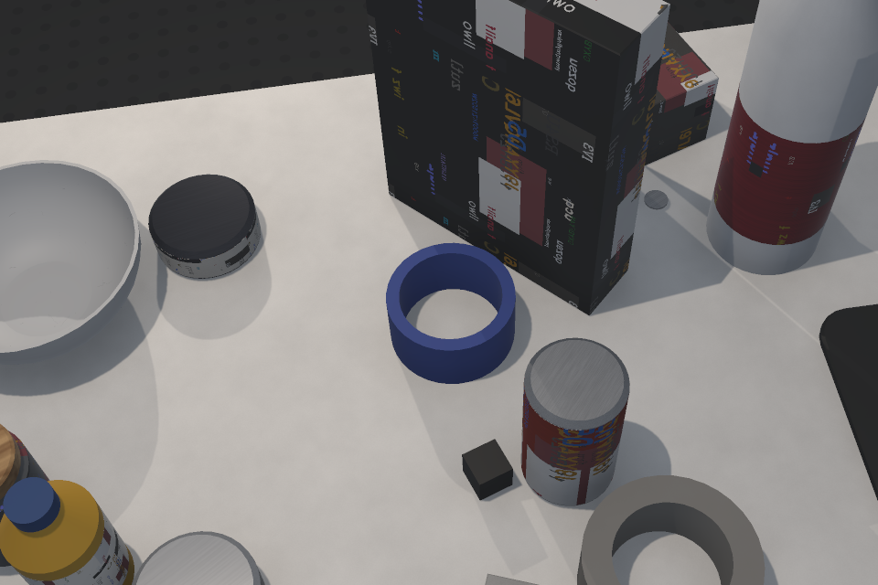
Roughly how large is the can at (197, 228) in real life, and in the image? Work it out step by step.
Physical size ≈ 8.3 cm
Opposite edges: (154, 245), (254, 207)
Size in the image = √((254 - 154)² + (245 - 207)²) = 107 px
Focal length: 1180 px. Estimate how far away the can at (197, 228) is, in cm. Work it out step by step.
Distance = focal length · physical size / size in the image = 1180 · 8.3 / 107 = 91.5 cm
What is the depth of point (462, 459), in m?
0.821
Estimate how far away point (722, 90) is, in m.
1.030
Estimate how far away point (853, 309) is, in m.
0.887
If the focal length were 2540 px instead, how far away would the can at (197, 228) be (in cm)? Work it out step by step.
Distance = focal length · physical size / size in the image = 2540 · 8.3 / 107 = 197.0 cm
